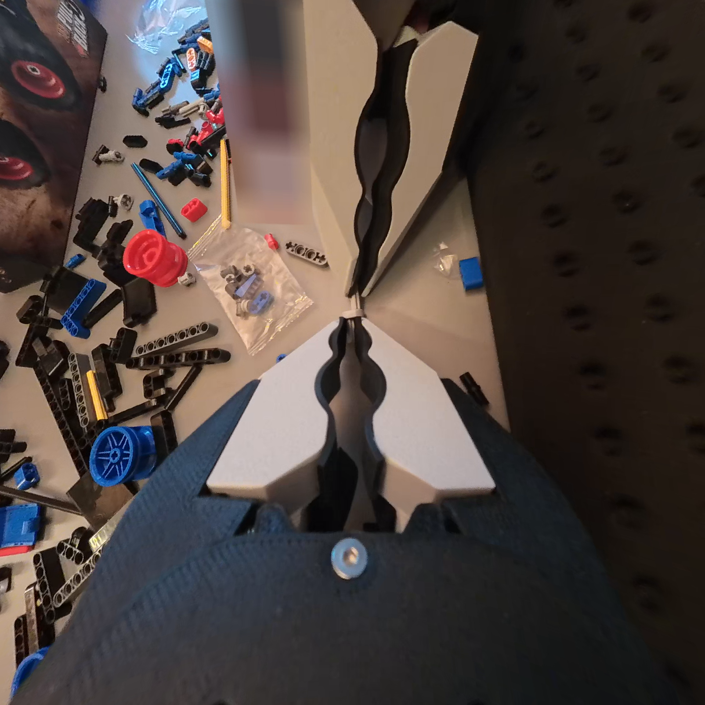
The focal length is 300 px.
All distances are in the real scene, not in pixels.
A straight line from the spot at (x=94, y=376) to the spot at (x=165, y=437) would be 8 centimetres long.
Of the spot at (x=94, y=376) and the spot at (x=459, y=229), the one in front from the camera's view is the spot at (x=459, y=229).
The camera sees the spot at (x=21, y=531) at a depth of 18 centimetres.
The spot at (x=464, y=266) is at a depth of 14 centimetres.
